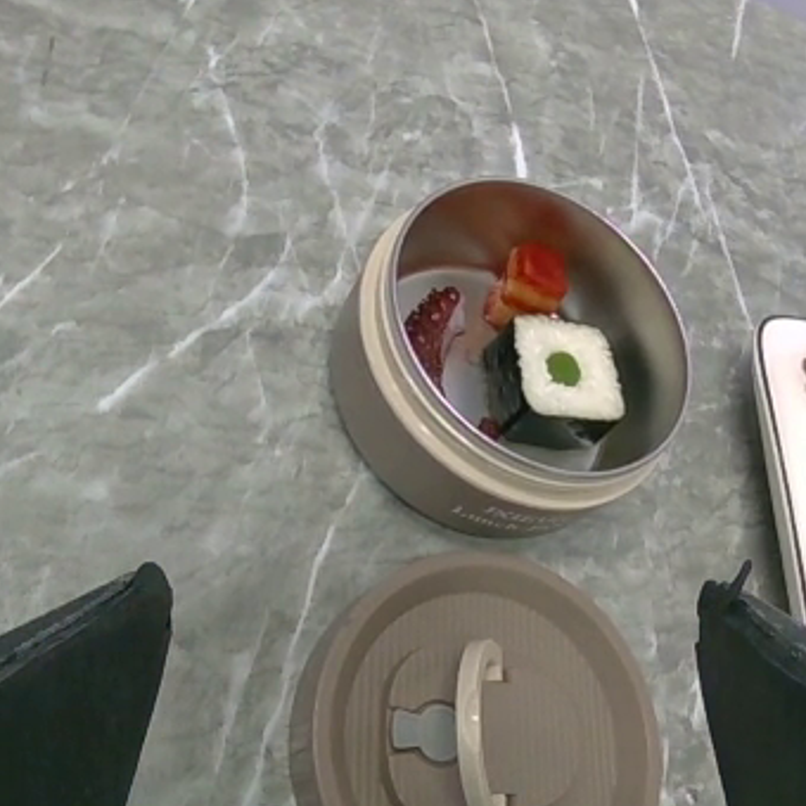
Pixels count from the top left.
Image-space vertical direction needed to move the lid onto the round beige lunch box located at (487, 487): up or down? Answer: up
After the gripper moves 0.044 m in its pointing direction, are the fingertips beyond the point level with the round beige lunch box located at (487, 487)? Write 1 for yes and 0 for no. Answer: 0
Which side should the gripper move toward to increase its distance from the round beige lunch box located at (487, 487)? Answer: left
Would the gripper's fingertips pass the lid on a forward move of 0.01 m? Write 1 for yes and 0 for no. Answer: 0
